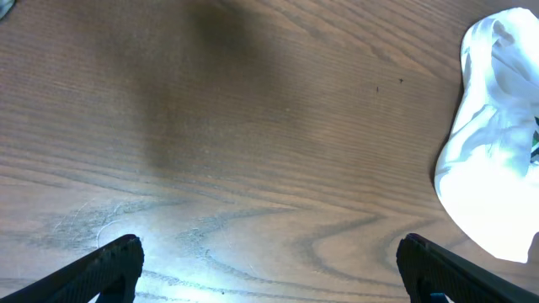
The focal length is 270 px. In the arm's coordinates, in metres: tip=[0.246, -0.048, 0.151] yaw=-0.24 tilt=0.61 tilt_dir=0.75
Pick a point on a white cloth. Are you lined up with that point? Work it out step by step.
White cloth: at (497, 160)
Spot straight below the gripper: (206, 196)
Offset right in the image ≈ 0.385 m
Offset up in the image ≈ 0.037 m
Image right, in the arm's axes = (cos(yaw), sin(yaw)) = (cos(-0.24), sin(-0.24)) = (0.971, -0.238)
Image up, in the arm's axes = (-sin(yaw), cos(yaw)) = (0.238, 0.971)
Move = offset right * image right + offset up * image up = 0.385 * (0.971, -0.238) + 0.037 * (0.238, 0.971) = (0.383, -0.056) m
New position = tip + move = (0.246, -0.048) + (0.383, -0.056) = (0.629, -0.104) m
Length of the move = sqrt(0.383^2 + (-0.056)^2) = 0.387 m
Lined up (within 0.02 m)? 0.387 >= 0.02, so no
